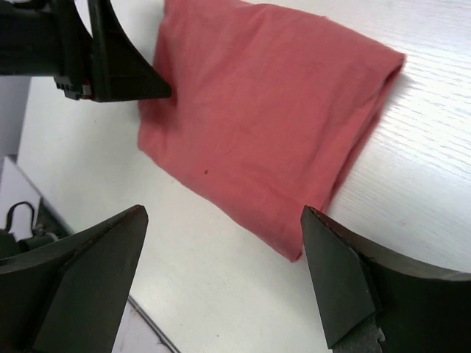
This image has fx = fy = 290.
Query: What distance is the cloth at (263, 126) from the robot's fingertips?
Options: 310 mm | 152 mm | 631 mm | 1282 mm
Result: 152 mm
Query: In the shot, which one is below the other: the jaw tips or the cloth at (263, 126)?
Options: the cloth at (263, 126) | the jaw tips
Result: the jaw tips
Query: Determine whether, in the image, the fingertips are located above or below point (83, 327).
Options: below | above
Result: above
